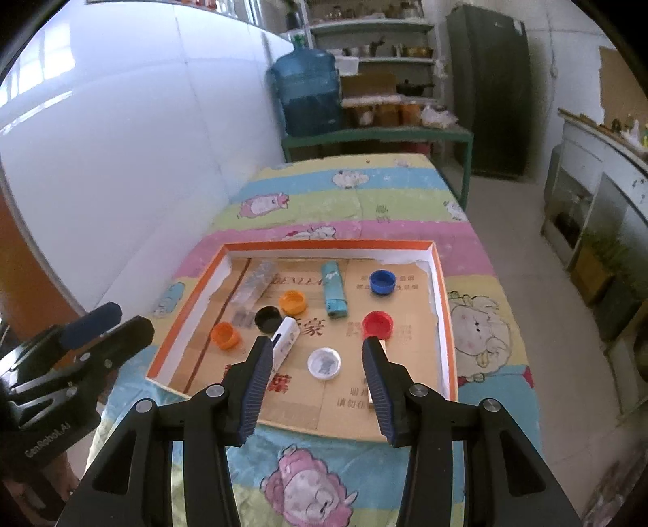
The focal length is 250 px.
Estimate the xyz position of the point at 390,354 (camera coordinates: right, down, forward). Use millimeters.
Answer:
(67, 75, 228)

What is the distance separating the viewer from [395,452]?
162mm

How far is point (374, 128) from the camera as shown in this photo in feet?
2.881

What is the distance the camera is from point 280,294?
1.017 ft

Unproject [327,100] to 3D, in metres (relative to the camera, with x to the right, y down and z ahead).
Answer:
(0.027, -0.728, 0.851)

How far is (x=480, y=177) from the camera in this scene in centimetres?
160.6

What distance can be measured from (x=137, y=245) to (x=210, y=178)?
26.1 centimetres

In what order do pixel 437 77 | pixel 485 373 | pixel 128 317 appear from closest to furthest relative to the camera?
pixel 485 373
pixel 128 317
pixel 437 77

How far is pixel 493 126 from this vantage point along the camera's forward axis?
1315 mm

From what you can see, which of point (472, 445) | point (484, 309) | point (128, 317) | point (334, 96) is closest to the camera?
point (472, 445)

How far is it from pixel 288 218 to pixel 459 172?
184.3 centimetres

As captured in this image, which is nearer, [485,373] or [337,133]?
[485,373]

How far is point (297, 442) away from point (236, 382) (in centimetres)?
14.2

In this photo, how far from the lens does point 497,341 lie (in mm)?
211

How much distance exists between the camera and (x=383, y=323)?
243 millimetres

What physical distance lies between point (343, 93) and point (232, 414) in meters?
1.168

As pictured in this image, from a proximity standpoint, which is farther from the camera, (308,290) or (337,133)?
(337,133)

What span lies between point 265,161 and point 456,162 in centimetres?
183.4

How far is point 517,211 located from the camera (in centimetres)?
123.2

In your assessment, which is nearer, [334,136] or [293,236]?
[293,236]

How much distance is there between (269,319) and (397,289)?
15.2 centimetres

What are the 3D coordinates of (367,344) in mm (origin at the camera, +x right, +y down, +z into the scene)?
(22, 31, 111)

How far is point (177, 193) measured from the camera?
40.7 cm
